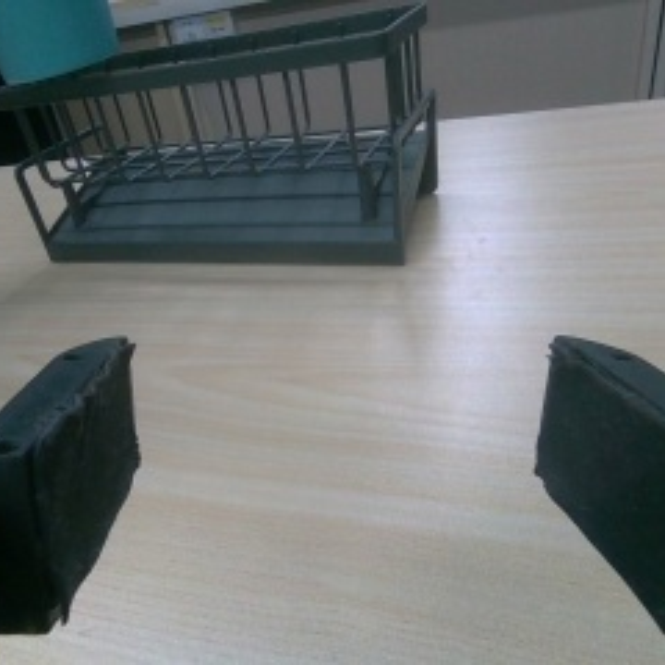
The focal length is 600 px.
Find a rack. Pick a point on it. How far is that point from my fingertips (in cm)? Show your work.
Where the fingertips would meet: pixel (328, 379), depth ≈ 11.2 cm
Rack: pixel (250, 167), depth ≈ 35.1 cm
Forward = object depth − fingertip depth = 35.1 − 11.2 = 23.9 cm
Right of the fingertips ≈ -2.6 cm
Down from the fingertips ≈ -10.6 cm
Total distance = √(forward² + right² + down²) = √(23.9² + (-2.6)² + (-10.6)²) = 26.3 cm
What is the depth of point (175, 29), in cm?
152.7
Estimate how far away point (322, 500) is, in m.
0.18
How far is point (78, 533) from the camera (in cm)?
7.6
